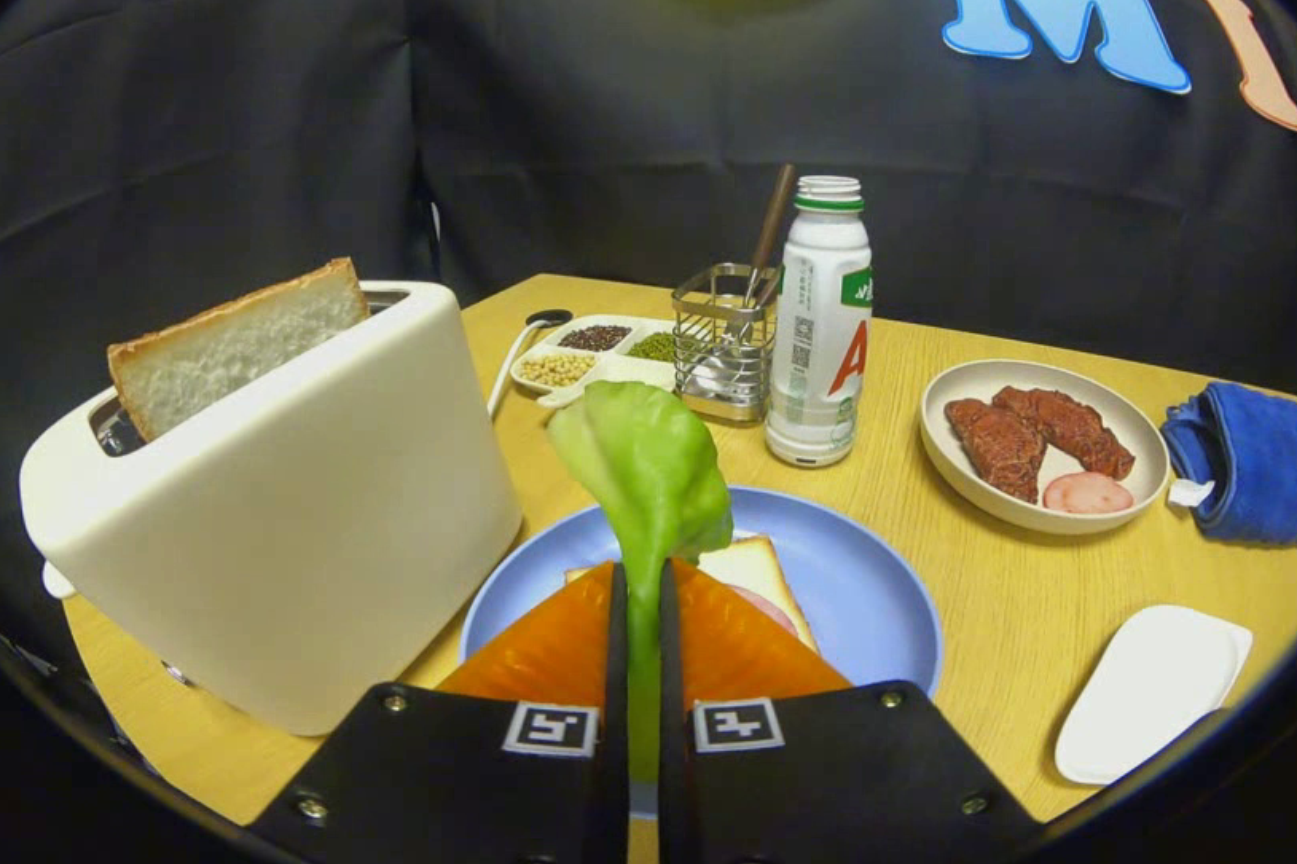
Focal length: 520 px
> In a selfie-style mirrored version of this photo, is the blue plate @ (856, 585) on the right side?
no
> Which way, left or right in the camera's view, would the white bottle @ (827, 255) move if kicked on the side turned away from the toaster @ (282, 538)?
left
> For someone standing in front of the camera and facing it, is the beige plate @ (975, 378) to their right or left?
left
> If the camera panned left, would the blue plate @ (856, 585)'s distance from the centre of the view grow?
yes
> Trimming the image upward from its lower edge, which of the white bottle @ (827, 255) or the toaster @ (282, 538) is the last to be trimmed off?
the white bottle
